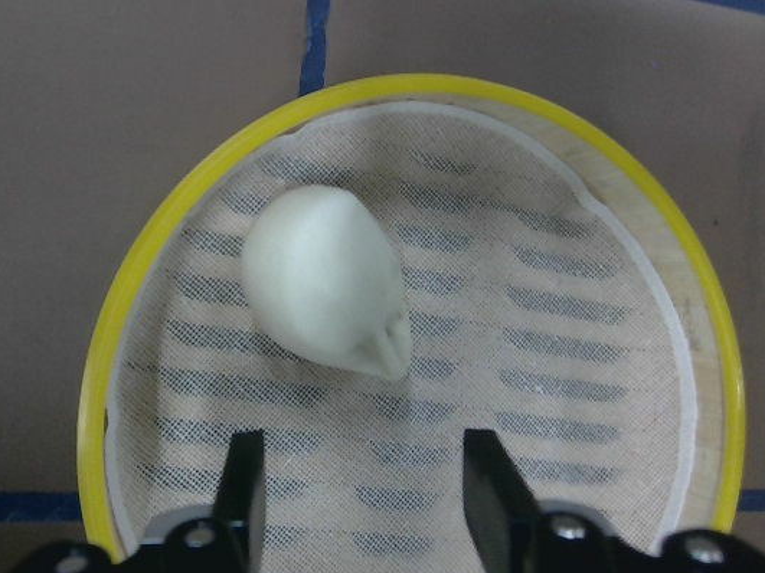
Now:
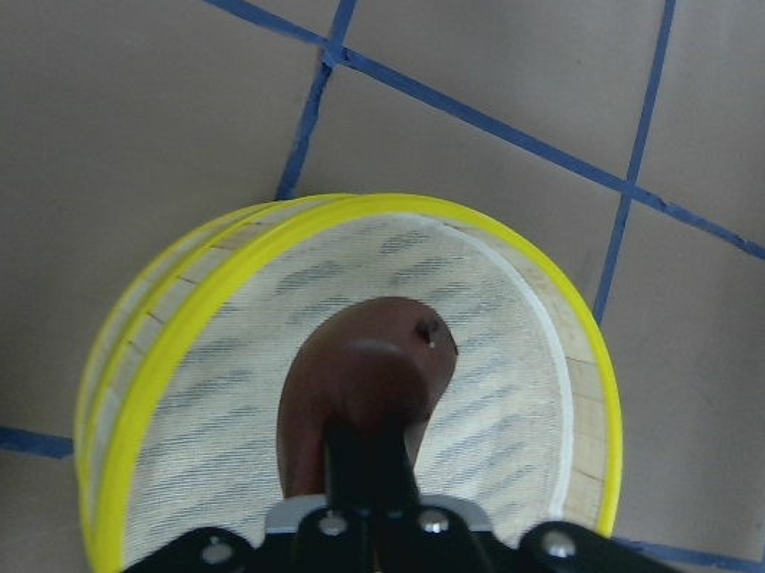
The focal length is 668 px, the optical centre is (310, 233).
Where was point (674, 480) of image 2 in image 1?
out of view
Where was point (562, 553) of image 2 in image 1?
on the gripper
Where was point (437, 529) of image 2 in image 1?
on the gripper
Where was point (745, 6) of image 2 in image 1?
out of view
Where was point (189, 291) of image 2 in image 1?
moved
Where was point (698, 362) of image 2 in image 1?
out of view
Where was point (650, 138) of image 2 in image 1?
out of view
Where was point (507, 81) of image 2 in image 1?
out of view
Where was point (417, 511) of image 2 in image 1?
on the gripper
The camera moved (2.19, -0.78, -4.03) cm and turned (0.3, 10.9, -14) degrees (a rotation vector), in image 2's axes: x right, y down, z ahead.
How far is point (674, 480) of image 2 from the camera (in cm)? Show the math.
In image 1: out of view, so can't triangulate
Depth ≈ 45.5 cm
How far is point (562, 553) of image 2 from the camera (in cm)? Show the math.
In image 1: it moves with the camera, so can't triangulate
Depth ≈ 10.3 cm
